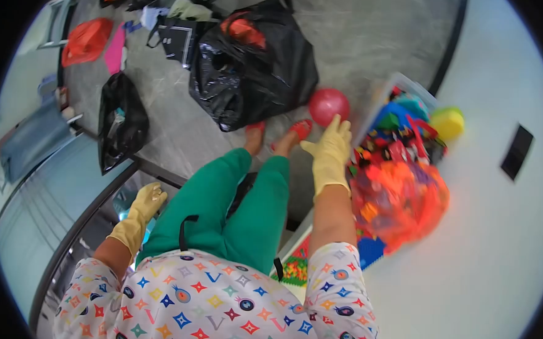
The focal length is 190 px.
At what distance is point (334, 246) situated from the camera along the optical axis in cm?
27.1

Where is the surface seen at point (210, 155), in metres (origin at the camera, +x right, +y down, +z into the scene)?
(-0.375, -0.090, 1.126)

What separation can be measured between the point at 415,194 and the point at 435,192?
0.060 metres

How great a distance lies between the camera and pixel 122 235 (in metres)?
0.296

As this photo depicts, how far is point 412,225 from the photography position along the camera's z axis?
42.5 centimetres

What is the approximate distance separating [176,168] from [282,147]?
0.802 metres

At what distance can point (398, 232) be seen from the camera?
46.9 centimetres

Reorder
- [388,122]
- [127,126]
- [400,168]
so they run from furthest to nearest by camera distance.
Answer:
[127,126]
[388,122]
[400,168]

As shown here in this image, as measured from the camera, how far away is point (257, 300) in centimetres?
19.0

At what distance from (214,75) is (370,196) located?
682 mm

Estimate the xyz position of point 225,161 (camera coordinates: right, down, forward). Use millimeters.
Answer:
(-162, -28, 657)

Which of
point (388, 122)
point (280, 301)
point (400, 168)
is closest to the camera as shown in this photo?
point (280, 301)

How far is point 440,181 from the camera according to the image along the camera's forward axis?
15.00 inches

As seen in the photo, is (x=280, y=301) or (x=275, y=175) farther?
(x=275, y=175)

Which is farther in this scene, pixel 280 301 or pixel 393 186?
pixel 393 186

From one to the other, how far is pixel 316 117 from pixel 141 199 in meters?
0.704

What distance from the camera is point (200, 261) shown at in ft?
0.758

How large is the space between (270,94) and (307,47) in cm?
25.1

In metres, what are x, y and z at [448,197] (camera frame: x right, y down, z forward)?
(0.587, 0.083, 0.412)

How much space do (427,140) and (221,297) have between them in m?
0.809

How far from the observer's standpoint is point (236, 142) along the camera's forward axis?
3.389 ft

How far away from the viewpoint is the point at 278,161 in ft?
2.538

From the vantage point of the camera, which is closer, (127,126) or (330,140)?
(330,140)
